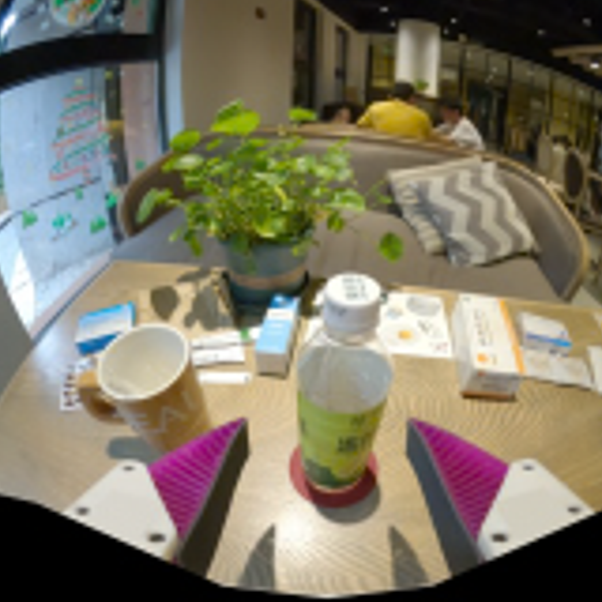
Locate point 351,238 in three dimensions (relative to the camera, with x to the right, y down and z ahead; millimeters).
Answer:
(184, -228, 1181)

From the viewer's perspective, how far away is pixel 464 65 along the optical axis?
4.066 metres

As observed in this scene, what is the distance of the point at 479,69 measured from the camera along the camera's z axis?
4008 mm

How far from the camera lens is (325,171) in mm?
400

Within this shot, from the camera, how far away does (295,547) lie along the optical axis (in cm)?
23.3

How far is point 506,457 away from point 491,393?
0.293ft

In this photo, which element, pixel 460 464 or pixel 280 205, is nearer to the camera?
pixel 460 464

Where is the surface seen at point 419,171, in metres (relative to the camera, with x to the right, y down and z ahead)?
(0.473, -0.530, 1.201)

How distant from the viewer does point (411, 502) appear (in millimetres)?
263

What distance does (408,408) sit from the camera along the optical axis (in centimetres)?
35.8

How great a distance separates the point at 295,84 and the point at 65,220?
10.805 ft

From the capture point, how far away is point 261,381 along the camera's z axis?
15.60 inches

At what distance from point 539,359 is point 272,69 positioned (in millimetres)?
2920

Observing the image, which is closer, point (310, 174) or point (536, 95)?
point (310, 174)

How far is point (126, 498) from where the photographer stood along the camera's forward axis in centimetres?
7.5

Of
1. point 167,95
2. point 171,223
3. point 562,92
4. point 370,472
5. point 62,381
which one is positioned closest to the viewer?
point 370,472

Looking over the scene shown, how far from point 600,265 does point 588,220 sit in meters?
0.438

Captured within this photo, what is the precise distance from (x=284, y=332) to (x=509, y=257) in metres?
1.055

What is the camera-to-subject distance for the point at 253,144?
396 mm

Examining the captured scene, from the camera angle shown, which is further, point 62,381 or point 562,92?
point 562,92

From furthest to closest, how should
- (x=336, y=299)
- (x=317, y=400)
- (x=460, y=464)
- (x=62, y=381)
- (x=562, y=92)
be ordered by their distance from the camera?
(x=562, y=92), (x=62, y=381), (x=317, y=400), (x=336, y=299), (x=460, y=464)

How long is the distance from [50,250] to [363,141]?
1.385 meters

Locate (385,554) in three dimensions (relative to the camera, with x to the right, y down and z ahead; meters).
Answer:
(0.070, 0.229, 0.221)
